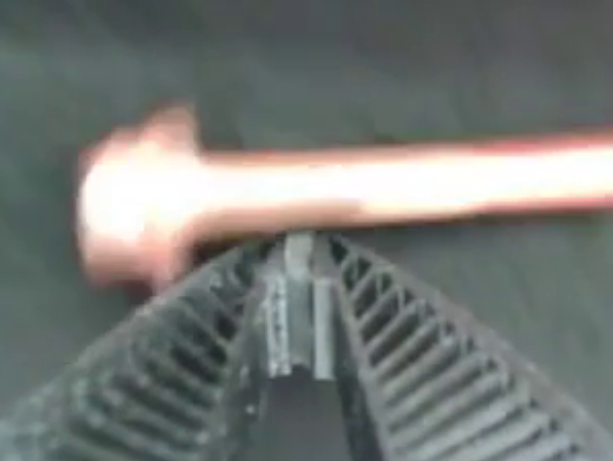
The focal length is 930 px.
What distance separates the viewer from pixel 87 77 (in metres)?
0.122

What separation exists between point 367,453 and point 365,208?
34 millimetres

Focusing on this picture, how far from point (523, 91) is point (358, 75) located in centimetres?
2.3

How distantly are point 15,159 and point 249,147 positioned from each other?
30 millimetres

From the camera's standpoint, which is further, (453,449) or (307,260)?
(307,260)

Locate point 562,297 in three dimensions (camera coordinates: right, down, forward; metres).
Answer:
(0.037, 0.010, 0.133)

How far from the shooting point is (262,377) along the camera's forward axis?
0.113 metres

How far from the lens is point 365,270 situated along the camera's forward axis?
0.115 m

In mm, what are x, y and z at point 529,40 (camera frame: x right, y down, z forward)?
(31, -26, 124)

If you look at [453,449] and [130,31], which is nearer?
[453,449]

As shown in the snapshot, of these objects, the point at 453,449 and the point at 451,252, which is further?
the point at 451,252

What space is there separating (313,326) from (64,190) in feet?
0.125

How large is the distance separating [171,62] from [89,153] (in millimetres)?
16

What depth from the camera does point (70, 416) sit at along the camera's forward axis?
94 millimetres

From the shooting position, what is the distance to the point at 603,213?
0.428 ft

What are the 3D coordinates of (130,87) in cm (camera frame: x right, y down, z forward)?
(-2.3, -1.9, 12.3)

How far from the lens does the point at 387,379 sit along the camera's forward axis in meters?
0.099

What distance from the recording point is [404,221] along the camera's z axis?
0.416 feet

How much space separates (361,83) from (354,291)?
0.097 ft

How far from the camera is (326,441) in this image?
0.448 feet

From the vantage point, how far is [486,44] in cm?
12.3
